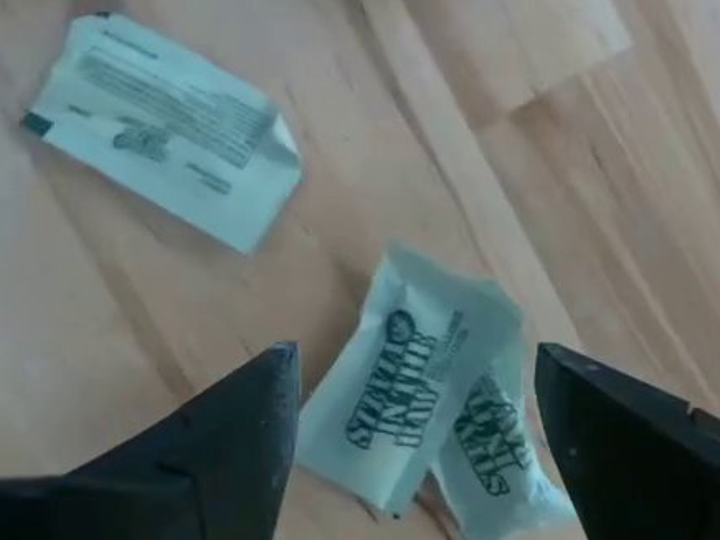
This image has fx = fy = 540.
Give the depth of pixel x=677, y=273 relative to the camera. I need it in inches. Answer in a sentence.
In camera coordinates, pixel x=677, y=273 has a depth of 5.0 inches.
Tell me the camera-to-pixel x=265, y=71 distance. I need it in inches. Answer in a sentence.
In this image, the depth of pixel x=265, y=71 is roughly 5.0 inches.
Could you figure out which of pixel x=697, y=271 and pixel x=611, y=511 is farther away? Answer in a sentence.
As for pixel x=697, y=271 and pixel x=611, y=511, the farther away is pixel x=697, y=271.
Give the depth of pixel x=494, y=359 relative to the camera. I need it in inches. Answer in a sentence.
The estimated depth of pixel x=494, y=359 from the camera is 4.9 inches.
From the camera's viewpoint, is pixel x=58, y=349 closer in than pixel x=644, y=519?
No
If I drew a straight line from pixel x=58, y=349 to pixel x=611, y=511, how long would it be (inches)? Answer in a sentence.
The distance of pixel x=58, y=349 from pixel x=611, y=511 is about 4.9 inches.
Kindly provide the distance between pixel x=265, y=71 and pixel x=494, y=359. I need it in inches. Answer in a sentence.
Measured in 3D, the distance from pixel x=265, y=71 to pixel x=494, y=359 is 3.4 inches.
